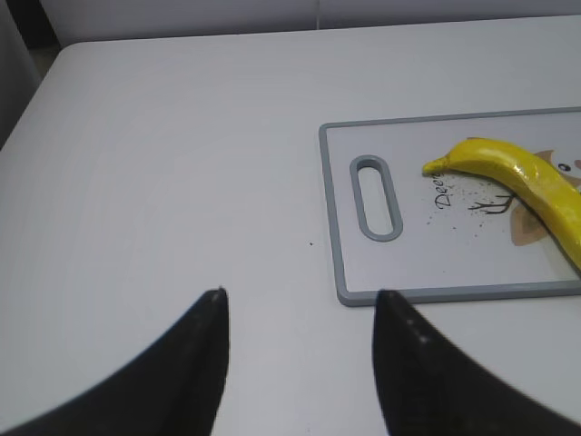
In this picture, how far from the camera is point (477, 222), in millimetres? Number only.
409
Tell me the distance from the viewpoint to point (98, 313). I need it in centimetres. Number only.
38.0
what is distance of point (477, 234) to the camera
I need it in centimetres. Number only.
40.1
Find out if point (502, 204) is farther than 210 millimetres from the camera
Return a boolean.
True
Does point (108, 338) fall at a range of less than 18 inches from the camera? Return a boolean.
True
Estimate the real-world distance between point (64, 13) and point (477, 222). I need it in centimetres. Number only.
60.9
